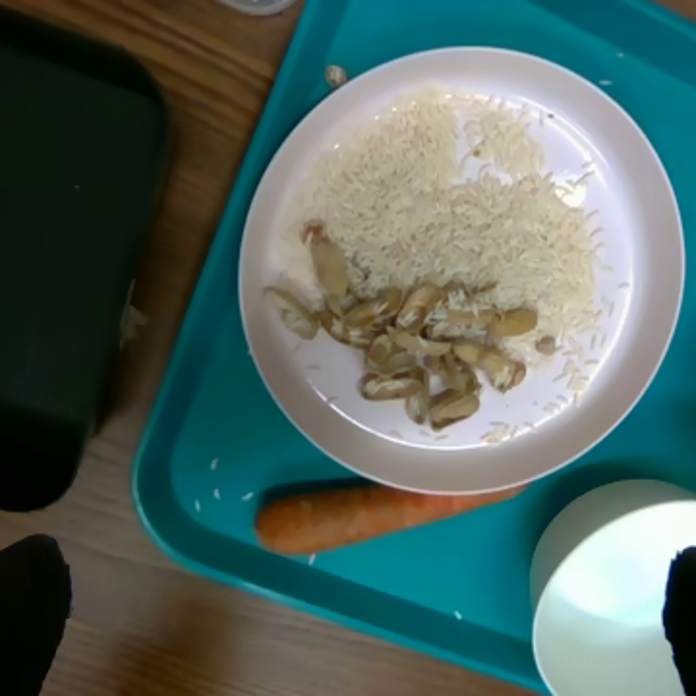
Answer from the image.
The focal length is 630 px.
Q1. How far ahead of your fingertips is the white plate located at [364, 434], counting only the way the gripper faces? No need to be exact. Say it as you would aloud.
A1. One hundred seventy millimetres

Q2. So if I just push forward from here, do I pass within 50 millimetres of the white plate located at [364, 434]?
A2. No

